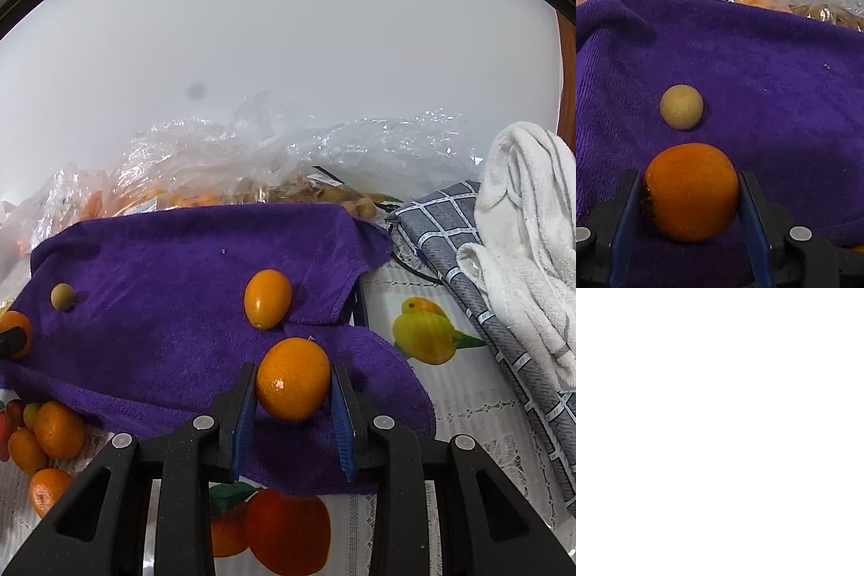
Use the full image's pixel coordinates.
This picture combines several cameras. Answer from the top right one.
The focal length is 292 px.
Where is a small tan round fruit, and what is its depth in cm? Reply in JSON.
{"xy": [681, 106], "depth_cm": 16.8}
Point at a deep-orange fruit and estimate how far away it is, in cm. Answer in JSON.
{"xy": [691, 192], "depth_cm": 9.9}
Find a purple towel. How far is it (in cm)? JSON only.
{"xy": [765, 70], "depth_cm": 24.4}
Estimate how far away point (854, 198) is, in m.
0.17
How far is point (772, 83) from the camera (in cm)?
23.3
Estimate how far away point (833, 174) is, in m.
0.18
